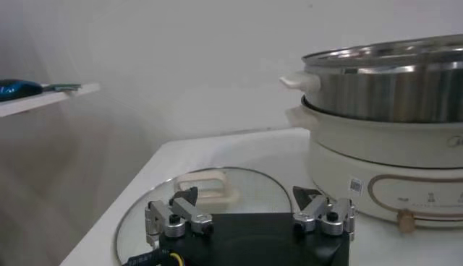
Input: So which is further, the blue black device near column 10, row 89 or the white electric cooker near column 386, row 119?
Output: the blue black device
